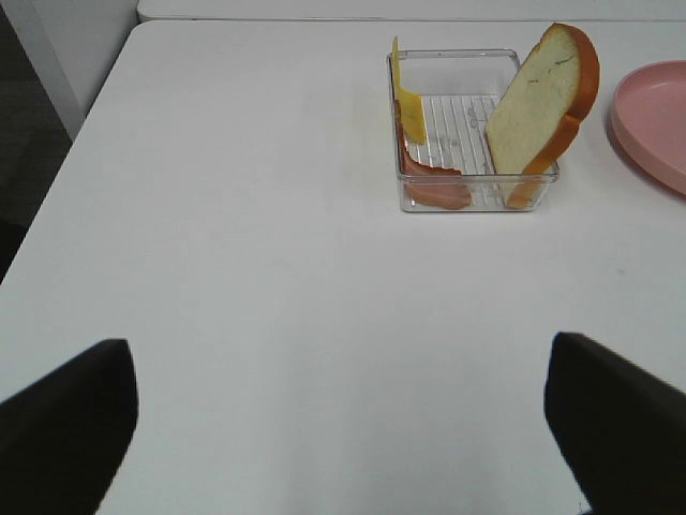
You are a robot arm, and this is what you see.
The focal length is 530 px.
Operator: How much do the fingers need to go left or right to get in line with the bread slice at (x=532, y=126) (centimetres)? Tell me briefly.
Robot: Looks like 16.5 cm to the right.
Operator: how far is the bread slice at (x=532, y=126) in front of gripper along the direction its pointing
Measure in centimetres. Tell me briefly.
Robot: Roughly 34.5 cm ahead of the tips.
